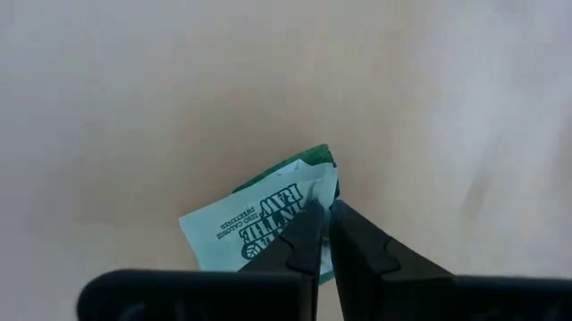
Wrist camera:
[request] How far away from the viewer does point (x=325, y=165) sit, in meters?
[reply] Somewhere near 0.106m.
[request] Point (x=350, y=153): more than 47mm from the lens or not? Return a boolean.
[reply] true
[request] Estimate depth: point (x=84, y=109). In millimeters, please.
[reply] 91mm or so.
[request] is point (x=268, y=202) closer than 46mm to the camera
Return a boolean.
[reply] false
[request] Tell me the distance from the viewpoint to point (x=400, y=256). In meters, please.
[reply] Approximately 0.065m.
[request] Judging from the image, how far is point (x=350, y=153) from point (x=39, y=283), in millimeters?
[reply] Approximately 117mm.
